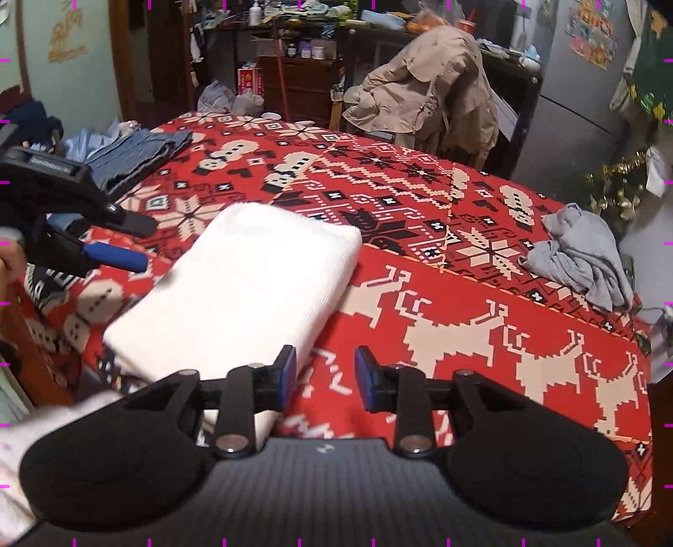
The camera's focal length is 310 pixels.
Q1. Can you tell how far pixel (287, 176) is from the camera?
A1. Looks like 441 mm.

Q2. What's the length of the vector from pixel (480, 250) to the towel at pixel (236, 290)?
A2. Close to 288 mm.

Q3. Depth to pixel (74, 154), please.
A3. Looks like 1038 mm.

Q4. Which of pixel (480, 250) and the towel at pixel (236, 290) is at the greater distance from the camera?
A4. The more distant is pixel (480, 250).

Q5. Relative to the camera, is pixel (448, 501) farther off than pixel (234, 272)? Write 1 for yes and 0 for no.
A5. 0

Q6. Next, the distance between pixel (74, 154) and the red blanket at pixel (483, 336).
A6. The distance is about 1673 mm.

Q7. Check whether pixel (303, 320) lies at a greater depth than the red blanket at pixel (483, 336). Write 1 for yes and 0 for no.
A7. 0

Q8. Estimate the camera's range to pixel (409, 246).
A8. Depth: 347 mm.

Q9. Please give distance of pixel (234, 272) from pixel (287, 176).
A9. I get 247 mm.

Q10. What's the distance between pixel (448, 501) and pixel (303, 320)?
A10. Looks like 179 mm.

